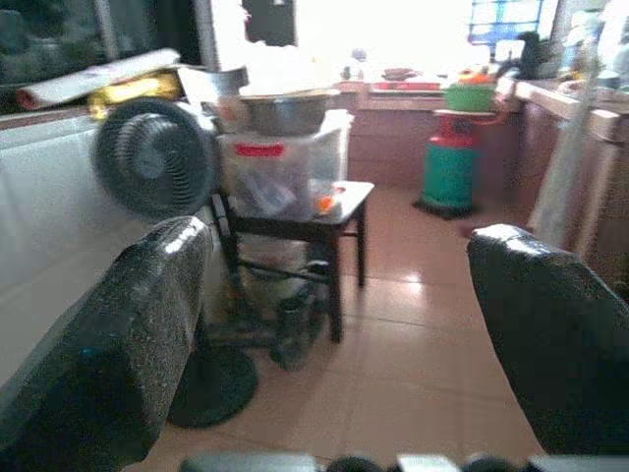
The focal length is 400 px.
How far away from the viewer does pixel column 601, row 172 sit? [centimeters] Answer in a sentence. From the viewpoint of this photo, pixel column 601, row 172 is 108.4 centimetres away.
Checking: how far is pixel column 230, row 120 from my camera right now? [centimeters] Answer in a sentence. The distance between the lens and pixel column 230, row 120 is 111.1 centimetres.
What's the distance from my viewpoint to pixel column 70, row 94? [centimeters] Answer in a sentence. From the viewpoint of this photo, pixel column 70, row 94 is 79.6 centimetres away.
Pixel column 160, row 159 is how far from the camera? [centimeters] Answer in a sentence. As far as I can tell, pixel column 160, row 159 is 75.7 centimetres from the camera.
